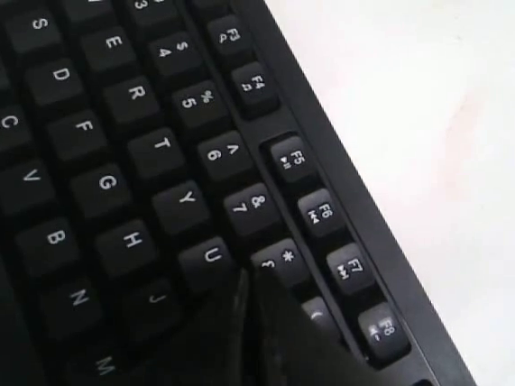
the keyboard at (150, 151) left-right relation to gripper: left
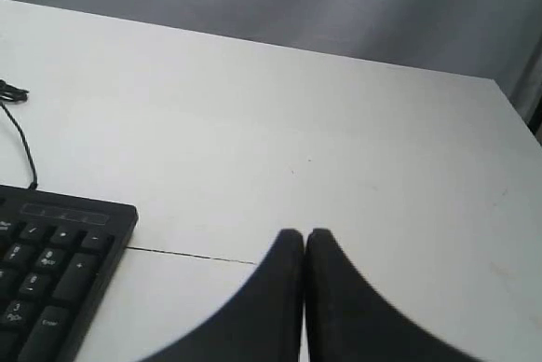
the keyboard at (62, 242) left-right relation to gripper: left
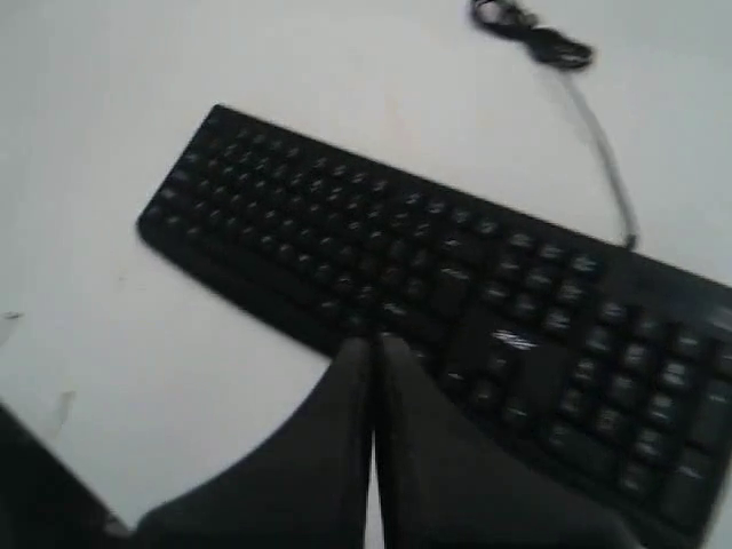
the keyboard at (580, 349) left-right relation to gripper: right
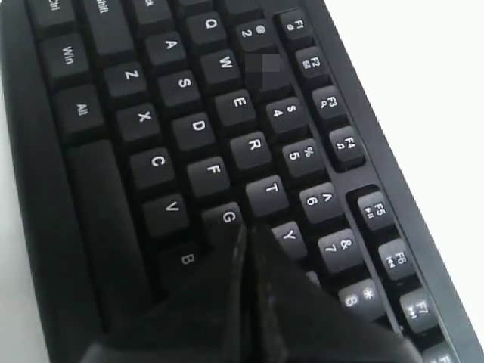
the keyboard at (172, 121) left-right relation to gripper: left
